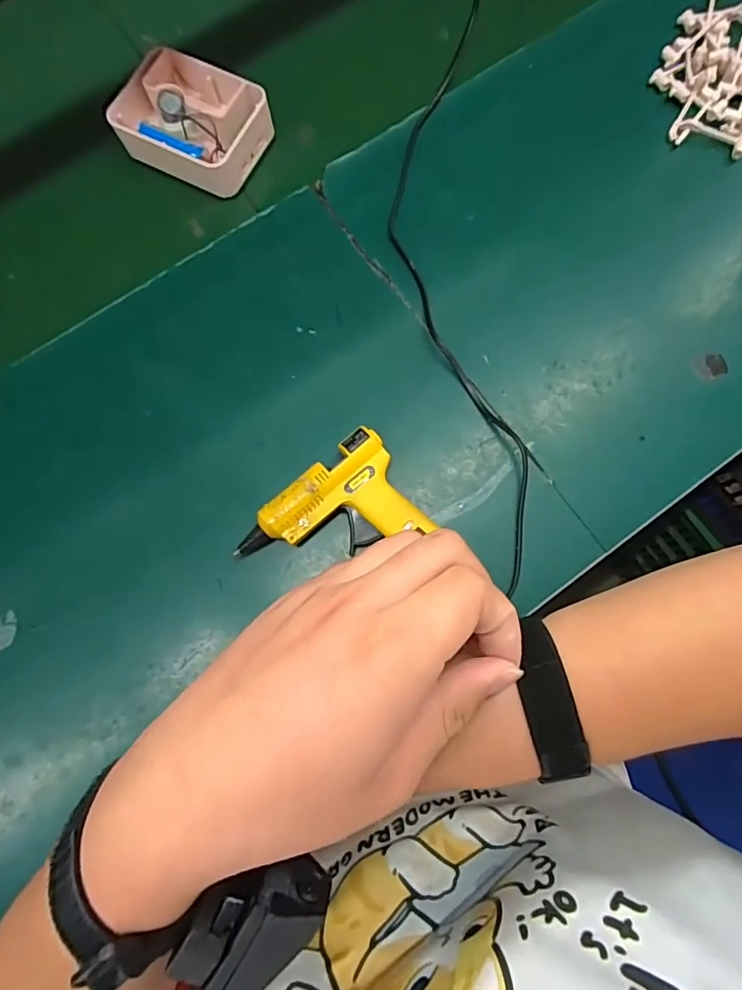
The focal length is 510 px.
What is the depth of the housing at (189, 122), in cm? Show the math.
Edge pixels: (122, 87), (264, 152)
True span ≈ 15.2 cm
Apparent span = √((264 − 122)² + (152 − 87)²) = 156 px
Depth = focal length × true span ÷ apparent span = 510 × 15.2 ÷ 156 = 49.7 cm
